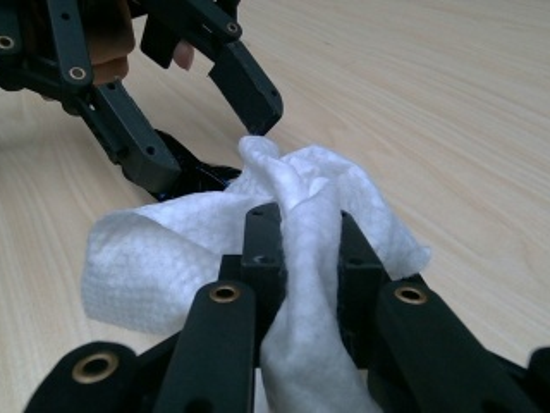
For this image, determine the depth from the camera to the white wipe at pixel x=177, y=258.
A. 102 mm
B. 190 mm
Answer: A. 102 mm
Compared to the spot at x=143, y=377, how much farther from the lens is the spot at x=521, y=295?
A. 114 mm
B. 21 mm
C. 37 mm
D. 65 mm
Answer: A. 114 mm
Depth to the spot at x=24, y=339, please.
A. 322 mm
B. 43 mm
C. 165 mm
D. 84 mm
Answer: C. 165 mm
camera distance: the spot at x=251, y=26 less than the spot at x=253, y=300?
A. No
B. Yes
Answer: A. No
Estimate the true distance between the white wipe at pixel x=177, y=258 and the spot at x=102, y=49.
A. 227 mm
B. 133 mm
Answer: B. 133 mm
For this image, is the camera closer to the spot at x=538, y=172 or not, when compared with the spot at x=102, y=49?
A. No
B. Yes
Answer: A. No
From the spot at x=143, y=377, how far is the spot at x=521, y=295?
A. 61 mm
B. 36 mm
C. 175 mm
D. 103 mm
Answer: C. 175 mm
